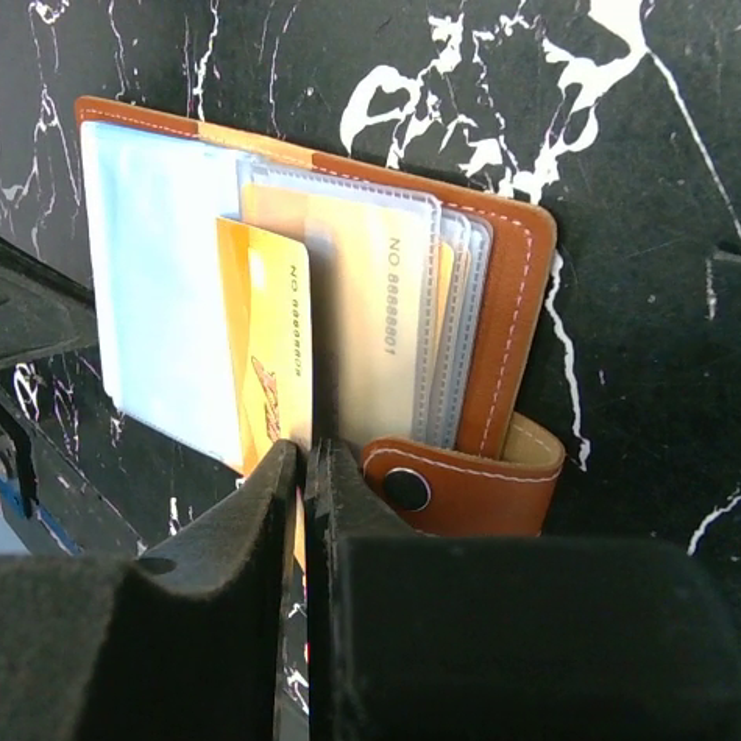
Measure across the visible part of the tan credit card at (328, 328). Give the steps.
Real span ≈ 5.6 cm
Edges: (321, 435), (338, 198)
Apparent span = sqrt((338 - 321)^2 + (435 - 198)^2) = 238 px
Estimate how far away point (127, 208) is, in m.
0.181
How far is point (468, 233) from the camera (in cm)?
11.1
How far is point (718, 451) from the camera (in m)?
0.103
